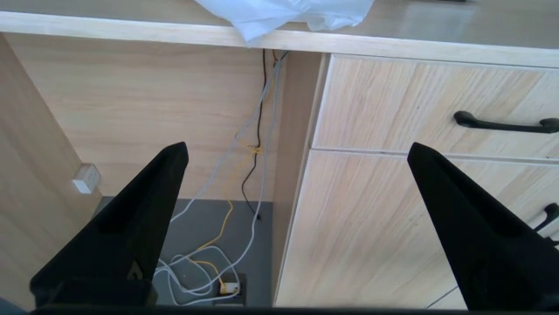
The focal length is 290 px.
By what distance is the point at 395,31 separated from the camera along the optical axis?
0.970 ft

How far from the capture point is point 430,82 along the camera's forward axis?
1.089 feet

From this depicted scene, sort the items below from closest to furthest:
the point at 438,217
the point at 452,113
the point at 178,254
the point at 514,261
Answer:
the point at 514,261 → the point at 438,217 → the point at 452,113 → the point at 178,254

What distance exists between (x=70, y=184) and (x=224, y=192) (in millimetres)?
572

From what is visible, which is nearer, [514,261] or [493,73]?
[514,261]

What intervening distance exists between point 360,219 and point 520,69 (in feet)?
1.031

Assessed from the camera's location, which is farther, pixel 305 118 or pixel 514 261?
pixel 305 118

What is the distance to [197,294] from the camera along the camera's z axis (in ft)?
3.546

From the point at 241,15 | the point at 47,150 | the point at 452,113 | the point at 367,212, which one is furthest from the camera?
the point at 47,150

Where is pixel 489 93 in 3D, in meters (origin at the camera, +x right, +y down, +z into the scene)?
(0.237, -0.086, 0.336)

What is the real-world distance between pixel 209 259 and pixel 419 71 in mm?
1052

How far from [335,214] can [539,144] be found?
0.300 metres

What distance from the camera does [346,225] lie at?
1.793 ft

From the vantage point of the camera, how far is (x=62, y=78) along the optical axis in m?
0.892

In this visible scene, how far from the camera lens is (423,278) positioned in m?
0.678

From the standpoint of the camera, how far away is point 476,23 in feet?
1.048

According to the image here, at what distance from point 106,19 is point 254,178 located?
3.117 feet

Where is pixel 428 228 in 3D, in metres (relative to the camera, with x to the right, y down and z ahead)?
(0.267, 0.111, 0.541)

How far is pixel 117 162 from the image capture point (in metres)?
1.160

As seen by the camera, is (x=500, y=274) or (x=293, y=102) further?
(x=293, y=102)

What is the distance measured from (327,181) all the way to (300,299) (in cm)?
50.2

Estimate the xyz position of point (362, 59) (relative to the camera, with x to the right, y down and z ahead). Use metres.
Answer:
(0.087, -0.117, 0.316)

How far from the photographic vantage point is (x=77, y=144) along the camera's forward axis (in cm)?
109.3
